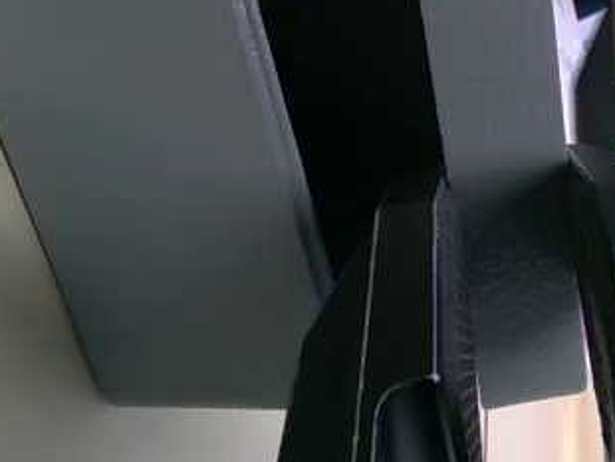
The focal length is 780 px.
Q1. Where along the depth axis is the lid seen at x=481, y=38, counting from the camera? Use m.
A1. The camera is 0.091 meters from the lid seen at x=481, y=38.

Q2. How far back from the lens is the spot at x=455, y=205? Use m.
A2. 0.097 meters, roughly.

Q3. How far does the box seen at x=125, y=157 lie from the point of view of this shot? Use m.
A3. Depth: 0.107 meters.

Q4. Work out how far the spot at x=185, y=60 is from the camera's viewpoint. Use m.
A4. Roughly 0.098 meters.

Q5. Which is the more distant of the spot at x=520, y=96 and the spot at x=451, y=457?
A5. The spot at x=520, y=96 is farther.

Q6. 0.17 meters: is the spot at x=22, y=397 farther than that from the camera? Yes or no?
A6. no

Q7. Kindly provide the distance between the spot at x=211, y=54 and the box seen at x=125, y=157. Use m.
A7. My estimate is 0.019 meters.

